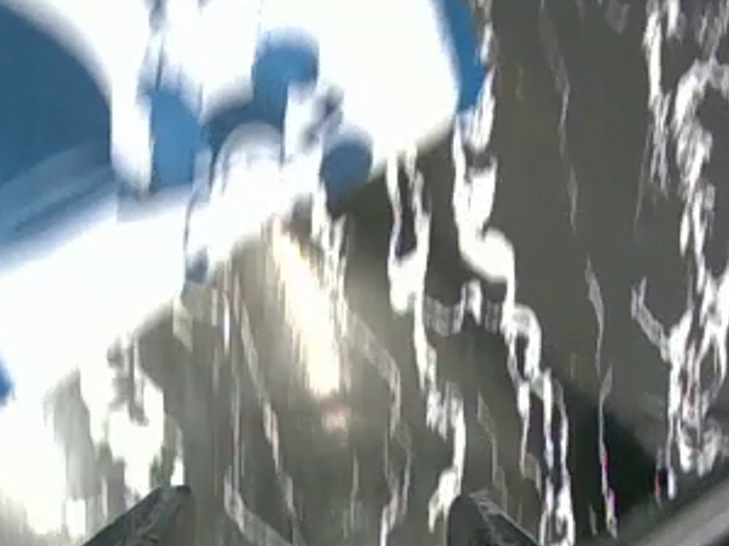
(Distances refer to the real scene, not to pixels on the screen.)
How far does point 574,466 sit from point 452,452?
3.28 inches

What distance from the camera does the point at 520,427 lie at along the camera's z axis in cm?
44.2

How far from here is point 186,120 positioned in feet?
0.92

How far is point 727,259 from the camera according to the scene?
1.682 feet

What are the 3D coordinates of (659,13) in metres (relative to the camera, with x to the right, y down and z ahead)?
(0.134, -0.117, 0.452)

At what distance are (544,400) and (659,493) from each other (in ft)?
0.38

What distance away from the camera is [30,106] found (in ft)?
0.85

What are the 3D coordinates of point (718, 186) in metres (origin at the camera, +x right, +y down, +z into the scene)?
(0.180, -0.043, 0.497)

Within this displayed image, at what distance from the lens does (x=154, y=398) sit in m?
0.33

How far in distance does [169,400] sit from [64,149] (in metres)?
0.11

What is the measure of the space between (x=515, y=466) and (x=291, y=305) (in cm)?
15.2

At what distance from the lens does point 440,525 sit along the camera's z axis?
1.381 ft

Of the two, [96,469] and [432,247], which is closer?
[96,469]

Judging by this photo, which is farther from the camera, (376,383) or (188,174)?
(376,383)

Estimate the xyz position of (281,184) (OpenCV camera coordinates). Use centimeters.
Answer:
(-2.6, -2.7, 29.7)

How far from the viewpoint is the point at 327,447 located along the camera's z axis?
1.243ft

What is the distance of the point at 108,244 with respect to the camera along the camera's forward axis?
273 millimetres

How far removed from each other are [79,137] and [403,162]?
14.7cm

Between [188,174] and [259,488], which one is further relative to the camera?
[259,488]

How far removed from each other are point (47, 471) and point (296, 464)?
10.0 centimetres

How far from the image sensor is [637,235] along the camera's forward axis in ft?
1.53

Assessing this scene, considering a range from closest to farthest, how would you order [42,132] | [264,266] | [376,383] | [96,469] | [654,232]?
[42,132] < [96,469] < [264,266] < [376,383] < [654,232]

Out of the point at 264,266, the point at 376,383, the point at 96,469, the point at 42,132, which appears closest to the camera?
the point at 42,132
